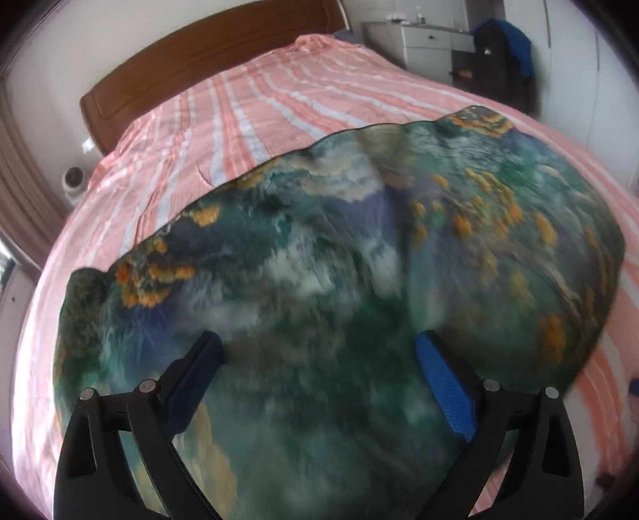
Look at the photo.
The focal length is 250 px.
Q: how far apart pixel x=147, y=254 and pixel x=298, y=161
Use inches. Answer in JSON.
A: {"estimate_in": 6.0}
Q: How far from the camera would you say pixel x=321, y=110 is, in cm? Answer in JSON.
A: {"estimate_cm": 53.2}
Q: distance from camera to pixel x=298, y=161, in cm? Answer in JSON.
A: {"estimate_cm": 18.9}
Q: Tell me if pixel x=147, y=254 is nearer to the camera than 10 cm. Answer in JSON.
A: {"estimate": false}
